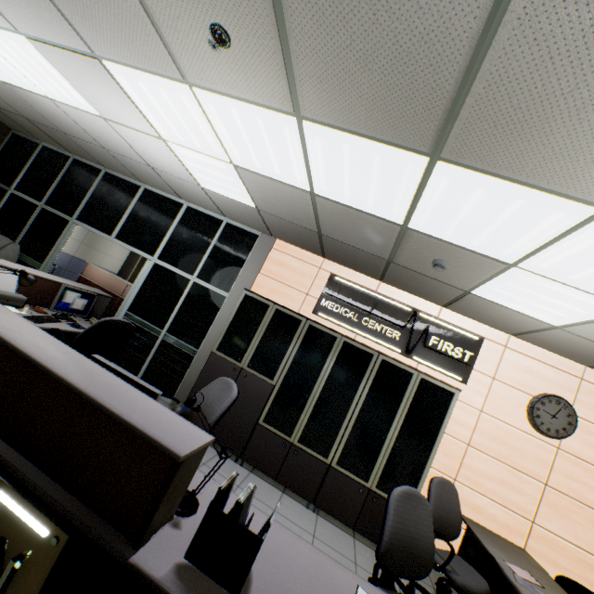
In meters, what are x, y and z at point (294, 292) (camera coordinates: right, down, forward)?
(-0.04, -0.07, 5.00)

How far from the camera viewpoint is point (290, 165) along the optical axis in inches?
111

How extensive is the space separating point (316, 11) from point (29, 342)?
2.22 metres

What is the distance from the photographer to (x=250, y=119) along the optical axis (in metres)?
2.44

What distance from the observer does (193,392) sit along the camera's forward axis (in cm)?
433

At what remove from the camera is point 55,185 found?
6336mm

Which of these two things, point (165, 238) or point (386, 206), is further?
point (165, 238)

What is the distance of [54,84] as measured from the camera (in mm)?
3572

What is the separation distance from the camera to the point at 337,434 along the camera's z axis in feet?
12.8

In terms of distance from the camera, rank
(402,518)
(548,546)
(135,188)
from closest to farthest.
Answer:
(402,518) → (548,546) → (135,188)

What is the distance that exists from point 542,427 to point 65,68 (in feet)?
23.3

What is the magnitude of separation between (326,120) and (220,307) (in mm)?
3750

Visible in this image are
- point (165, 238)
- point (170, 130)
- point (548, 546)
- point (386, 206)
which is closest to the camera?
point (386, 206)

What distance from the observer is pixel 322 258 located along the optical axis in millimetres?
5062

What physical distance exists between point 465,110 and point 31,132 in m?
8.44

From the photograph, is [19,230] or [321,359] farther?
[19,230]

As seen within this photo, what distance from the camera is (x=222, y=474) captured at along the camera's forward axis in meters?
3.61

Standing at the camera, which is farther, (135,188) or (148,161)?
(135,188)

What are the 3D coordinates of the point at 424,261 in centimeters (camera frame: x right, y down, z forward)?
(145, -41, 338)

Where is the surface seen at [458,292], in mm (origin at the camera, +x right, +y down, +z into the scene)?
(2047, -53, 3775)

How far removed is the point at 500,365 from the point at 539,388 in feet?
1.82

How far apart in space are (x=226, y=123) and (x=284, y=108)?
0.77 m

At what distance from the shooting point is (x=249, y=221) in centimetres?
504
